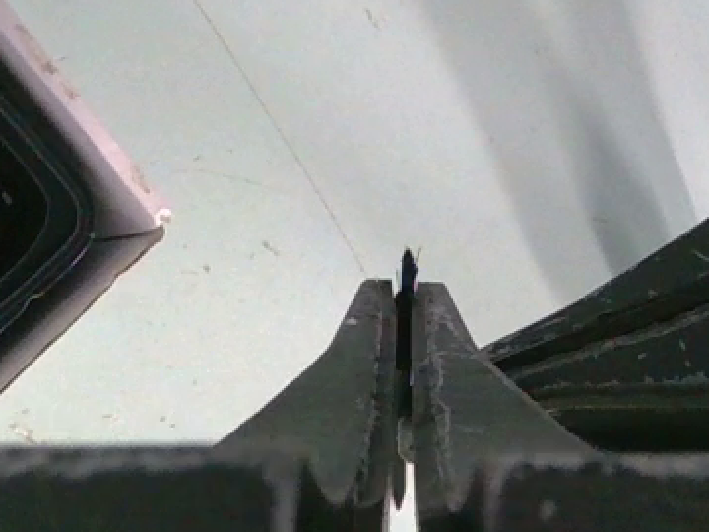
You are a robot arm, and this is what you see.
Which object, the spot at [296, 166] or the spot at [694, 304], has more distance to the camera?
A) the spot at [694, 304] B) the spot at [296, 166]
B) the spot at [296, 166]
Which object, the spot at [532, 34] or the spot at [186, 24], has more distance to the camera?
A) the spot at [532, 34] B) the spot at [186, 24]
A) the spot at [532, 34]
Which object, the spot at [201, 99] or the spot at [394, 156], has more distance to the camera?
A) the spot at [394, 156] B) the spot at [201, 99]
A) the spot at [394, 156]
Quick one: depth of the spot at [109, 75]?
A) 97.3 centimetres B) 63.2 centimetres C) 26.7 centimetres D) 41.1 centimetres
C) 26.7 centimetres
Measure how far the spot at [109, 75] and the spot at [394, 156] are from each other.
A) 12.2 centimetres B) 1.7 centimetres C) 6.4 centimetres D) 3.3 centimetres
A) 12.2 centimetres
